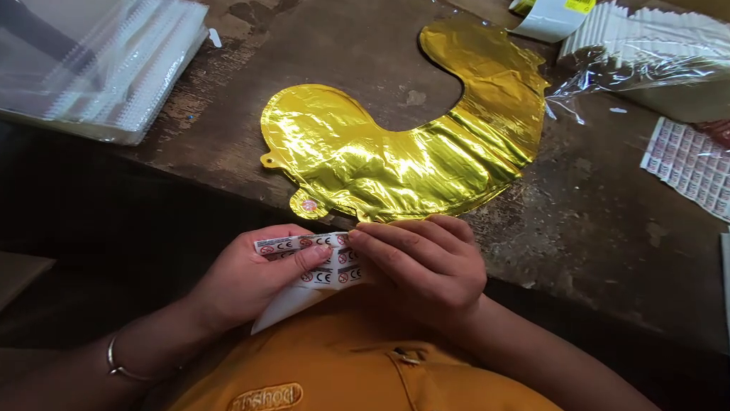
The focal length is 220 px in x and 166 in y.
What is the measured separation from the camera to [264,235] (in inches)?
6.75

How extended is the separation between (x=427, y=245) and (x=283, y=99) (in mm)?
234

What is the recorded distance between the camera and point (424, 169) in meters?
0.276

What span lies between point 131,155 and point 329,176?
0.632 ft

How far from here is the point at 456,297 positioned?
149mm

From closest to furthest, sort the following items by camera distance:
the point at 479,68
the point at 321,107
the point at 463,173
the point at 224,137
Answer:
the point at 224,137 → the point at 321,107 → the point at 463,173 → the point at 479,68

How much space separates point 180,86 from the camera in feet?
0.629

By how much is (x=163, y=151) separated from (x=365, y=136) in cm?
21.1

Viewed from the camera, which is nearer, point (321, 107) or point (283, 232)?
point (283, 232)

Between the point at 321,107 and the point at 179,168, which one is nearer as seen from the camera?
the point at 179,168

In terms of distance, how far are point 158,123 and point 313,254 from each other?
0.227m

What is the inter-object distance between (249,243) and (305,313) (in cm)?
11.5

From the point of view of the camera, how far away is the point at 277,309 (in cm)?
17.9

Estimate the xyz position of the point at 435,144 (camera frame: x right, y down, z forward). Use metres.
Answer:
(0.081, -0.098, 0.281)

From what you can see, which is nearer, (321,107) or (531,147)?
(321,107)

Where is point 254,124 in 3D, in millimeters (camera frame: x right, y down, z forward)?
(-119, -115, 217)

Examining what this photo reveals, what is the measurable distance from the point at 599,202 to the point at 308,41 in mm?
484

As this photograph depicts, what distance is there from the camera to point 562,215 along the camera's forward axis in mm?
349

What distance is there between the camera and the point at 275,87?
9.04 inches

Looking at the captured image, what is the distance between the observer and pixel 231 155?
203 millimetres

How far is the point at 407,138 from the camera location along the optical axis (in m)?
0.273

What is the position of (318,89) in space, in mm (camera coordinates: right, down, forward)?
(-53, -178, 241)

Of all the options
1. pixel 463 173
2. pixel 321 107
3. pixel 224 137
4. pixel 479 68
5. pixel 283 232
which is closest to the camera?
pixel 283 232
